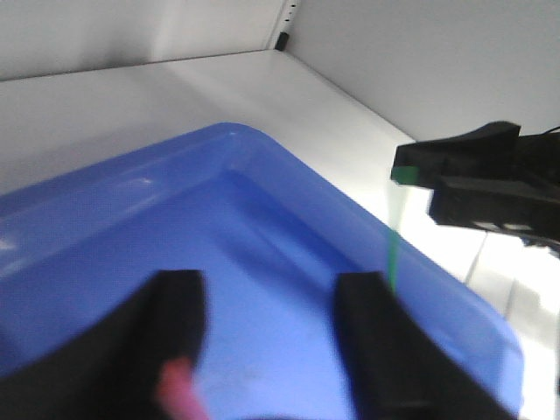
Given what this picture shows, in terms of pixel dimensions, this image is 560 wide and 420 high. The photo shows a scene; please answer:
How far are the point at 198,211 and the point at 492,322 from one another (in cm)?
20.9

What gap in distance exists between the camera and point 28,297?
21.2 centimetres

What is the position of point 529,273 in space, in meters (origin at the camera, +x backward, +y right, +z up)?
(-0.423, 0.254, -0.081)

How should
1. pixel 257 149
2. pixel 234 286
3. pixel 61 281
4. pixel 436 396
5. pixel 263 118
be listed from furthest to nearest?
pixel 263 118, pixel 257 149, pixel 234 286, pixel 61 281, pixel 436 396

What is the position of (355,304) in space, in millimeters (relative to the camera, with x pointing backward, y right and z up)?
(-92, 18, -24)

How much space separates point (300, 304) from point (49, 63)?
0.285 meters

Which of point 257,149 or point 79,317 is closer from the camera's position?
point 79,317

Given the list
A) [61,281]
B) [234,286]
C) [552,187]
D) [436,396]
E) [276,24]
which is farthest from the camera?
[276,24]

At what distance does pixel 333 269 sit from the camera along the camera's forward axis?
1.022 ft

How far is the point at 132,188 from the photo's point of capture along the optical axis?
0.897ft

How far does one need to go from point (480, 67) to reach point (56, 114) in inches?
17.55

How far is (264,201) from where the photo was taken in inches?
13.34

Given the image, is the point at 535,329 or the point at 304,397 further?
the point at 535,329

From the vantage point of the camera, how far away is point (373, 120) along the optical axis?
573mm

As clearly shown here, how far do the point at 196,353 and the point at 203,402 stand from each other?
0.414ft

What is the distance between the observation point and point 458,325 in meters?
0.293

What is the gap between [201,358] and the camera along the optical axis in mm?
225

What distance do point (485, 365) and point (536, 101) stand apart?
0.338 meters

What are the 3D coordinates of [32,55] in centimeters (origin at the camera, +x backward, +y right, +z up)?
(-34.7, -18.8, 10.8)

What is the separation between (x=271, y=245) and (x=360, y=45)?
37.2cm

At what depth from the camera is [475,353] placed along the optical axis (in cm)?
28.1

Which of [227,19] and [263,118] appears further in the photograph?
[227,19]

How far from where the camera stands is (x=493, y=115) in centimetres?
50.8
